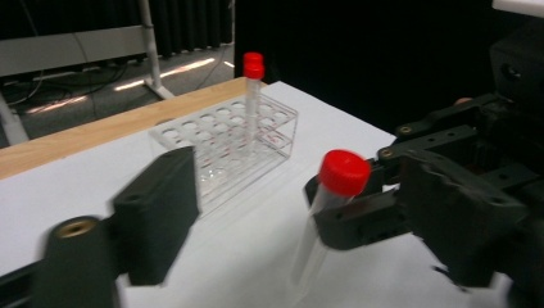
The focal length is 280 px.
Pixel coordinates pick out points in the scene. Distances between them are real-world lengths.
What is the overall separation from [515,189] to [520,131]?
3.3cm

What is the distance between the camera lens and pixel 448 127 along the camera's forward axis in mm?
161

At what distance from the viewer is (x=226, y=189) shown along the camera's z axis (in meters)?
0.329

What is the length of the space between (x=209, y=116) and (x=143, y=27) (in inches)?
59.95

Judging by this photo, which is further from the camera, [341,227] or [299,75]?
[299,75]

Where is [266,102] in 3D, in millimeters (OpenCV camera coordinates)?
(-7, -68, 360)

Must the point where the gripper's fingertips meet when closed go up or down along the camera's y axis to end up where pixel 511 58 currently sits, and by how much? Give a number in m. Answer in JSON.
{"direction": "up", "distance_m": 0.054}

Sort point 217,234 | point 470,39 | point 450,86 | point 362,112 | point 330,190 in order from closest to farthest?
point 330,190 → point 217,234 → point 470,39 → point 450,86 → point 362,112

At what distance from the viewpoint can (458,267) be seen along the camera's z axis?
0.218ft

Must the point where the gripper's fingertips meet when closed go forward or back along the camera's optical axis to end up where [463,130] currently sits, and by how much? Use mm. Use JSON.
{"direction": "forward", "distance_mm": 35}

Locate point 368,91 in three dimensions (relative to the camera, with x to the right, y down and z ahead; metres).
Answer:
(0.365, -0.237, 1.049)

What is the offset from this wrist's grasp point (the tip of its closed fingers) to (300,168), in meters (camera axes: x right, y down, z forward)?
(0.029, 0.011, 0.259)

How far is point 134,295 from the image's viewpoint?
0.226 metres

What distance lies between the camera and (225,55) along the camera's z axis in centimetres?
238.9

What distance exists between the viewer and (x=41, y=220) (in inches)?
10.75

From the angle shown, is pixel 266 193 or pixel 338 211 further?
pixel 266 193

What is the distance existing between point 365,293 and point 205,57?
2.370 metres

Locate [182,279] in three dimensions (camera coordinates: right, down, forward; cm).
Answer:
(-7.7, 10.8, 24.1)

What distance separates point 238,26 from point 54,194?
4.232 ft

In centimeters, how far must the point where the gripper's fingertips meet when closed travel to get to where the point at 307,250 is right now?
5.5

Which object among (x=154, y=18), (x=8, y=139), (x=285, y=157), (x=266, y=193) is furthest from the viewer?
(x=154, y=18)

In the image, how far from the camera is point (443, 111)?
16.2cm

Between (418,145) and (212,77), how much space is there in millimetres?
2019

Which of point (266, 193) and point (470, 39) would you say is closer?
point (266, 193)

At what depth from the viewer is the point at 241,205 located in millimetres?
313

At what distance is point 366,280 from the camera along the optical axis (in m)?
0.257

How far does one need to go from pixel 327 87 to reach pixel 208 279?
1.097 metres
